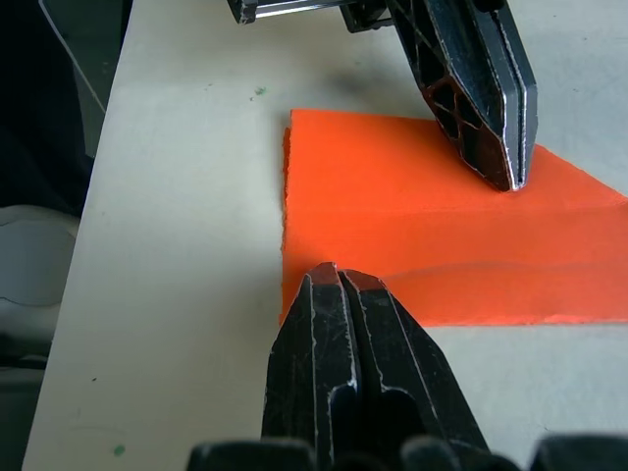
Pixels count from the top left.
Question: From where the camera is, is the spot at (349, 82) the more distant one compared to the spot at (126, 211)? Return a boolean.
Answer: True

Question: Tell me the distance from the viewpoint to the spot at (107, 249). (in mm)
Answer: 117mm

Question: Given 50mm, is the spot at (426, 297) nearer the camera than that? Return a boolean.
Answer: False

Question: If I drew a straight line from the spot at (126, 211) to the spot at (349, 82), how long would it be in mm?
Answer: 97mm

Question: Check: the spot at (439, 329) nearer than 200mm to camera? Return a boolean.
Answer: True

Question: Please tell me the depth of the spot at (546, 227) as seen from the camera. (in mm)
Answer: 115mm

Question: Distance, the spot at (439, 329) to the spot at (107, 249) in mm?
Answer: 101mm

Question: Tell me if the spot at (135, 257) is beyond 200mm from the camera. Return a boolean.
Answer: False

